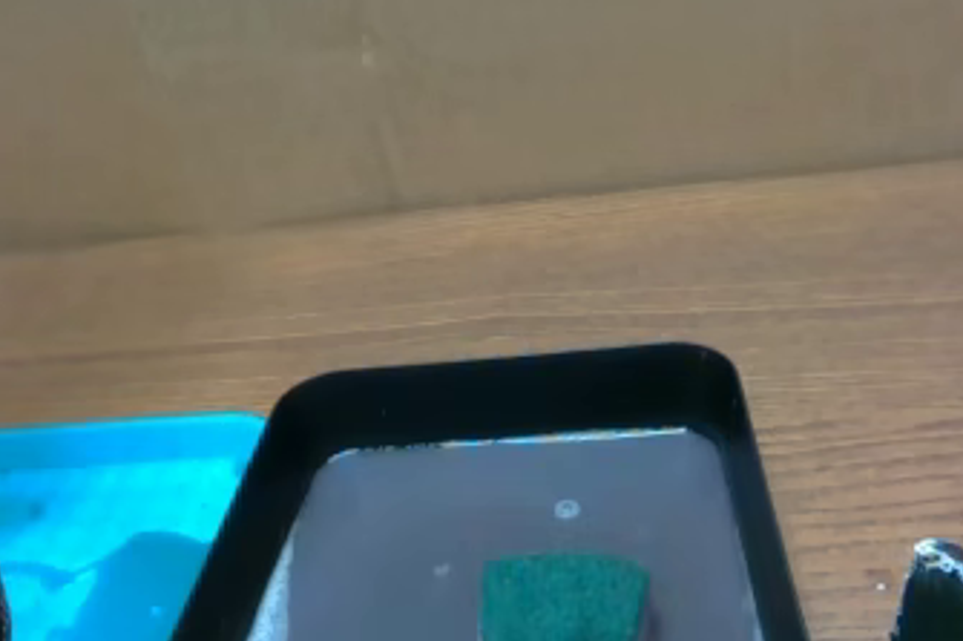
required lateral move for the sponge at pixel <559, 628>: right
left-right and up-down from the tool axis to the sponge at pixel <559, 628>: 33 mm right; 147 mm down
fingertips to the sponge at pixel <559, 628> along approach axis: 133 mm
